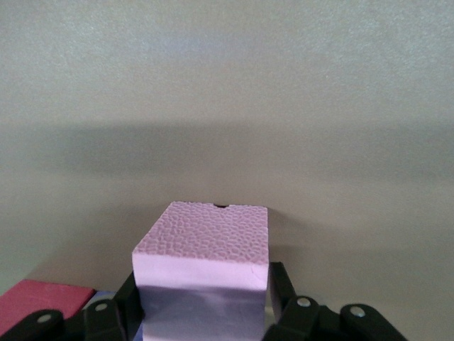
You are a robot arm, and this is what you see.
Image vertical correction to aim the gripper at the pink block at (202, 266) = up
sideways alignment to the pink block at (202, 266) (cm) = left by 0.1
